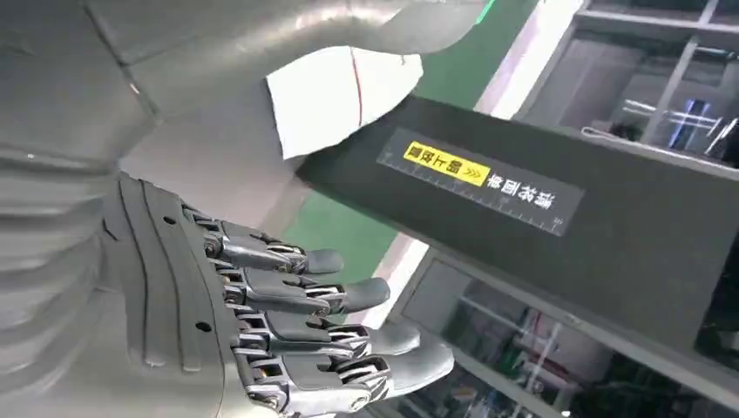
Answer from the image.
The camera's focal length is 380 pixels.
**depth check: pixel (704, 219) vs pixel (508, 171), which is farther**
pixel (508, 171)

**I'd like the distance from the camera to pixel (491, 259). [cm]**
33.7

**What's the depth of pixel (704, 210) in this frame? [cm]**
29.3

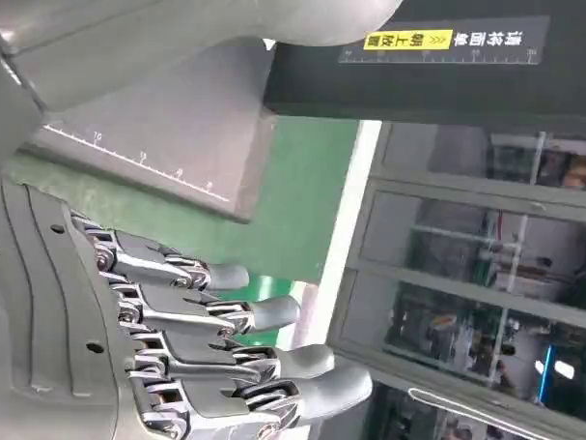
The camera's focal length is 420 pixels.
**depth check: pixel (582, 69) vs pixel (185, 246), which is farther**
pixel (185, 246)

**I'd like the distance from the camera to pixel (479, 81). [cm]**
41.6

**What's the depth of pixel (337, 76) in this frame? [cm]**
49.0

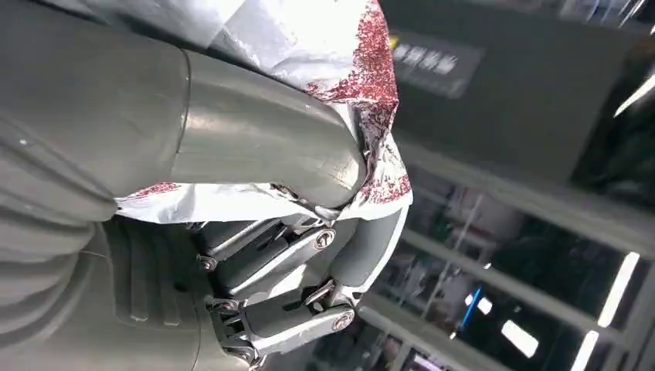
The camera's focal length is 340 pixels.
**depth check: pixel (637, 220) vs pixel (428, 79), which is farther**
pixel (428, 79)

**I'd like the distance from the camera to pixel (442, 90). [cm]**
32.8

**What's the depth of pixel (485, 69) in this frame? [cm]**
31.7

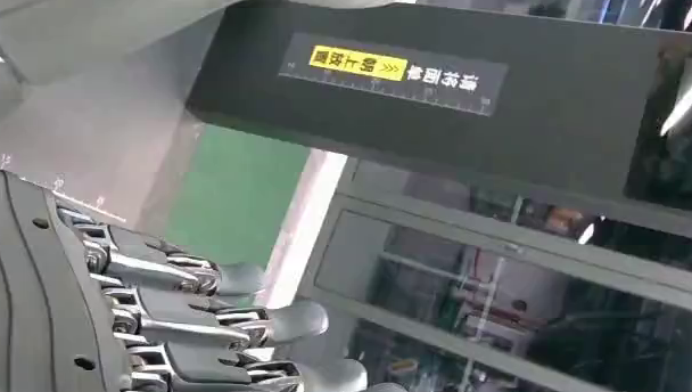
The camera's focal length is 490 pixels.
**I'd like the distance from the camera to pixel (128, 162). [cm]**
45.2

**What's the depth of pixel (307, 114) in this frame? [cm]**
46.8

